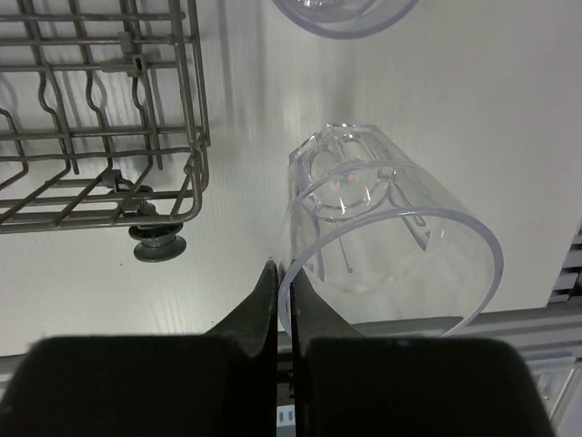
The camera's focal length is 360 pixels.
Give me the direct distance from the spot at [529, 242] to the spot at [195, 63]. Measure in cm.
33.5 centimetres
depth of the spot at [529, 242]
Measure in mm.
337 millimetres
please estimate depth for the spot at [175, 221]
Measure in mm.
185 millimetres
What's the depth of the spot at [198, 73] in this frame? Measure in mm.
238 millimetres
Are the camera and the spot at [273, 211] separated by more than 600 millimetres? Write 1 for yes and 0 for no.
0
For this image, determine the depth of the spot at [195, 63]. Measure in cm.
23.4 centimetres
